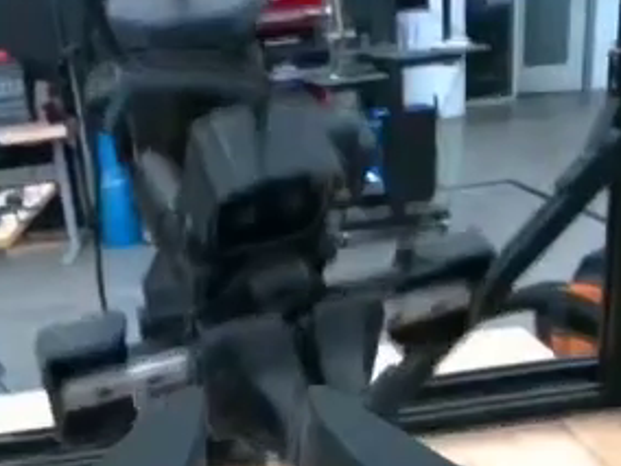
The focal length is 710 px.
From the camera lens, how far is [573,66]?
5.324 metres

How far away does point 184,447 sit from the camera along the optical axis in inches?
3.08

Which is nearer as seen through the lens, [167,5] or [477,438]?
[167,5]

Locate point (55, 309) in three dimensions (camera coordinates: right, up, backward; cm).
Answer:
(-115.2, -34.1, -305.2)

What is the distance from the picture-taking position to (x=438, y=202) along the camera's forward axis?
13.197 feet

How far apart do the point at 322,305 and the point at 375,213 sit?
11.943 ft

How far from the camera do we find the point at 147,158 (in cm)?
30.7

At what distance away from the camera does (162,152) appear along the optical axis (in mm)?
298

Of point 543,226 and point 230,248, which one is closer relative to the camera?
point 230,248

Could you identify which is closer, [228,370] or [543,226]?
[228,370]

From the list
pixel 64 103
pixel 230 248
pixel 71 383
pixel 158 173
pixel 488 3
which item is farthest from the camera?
pixel 488 3

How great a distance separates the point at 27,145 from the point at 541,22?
3586mm

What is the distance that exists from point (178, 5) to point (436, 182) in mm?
3742

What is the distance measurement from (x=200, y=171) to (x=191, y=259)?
3.9 cm

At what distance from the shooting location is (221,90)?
0.280m

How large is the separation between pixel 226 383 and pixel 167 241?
7.6 cm

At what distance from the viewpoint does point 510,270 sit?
0.589m

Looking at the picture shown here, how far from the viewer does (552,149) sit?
17.110ft

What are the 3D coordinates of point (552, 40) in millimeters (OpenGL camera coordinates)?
(1600, 1292, -5278)

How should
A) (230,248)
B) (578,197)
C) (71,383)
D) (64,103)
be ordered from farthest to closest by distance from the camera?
1. (64,103)
2. (578,197)
3. (230,248)
4. (71,383)

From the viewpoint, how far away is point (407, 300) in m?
0.298

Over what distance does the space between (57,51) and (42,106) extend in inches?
12.83

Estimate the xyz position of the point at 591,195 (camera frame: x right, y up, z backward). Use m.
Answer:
(0.210, 0.026, -0.588)
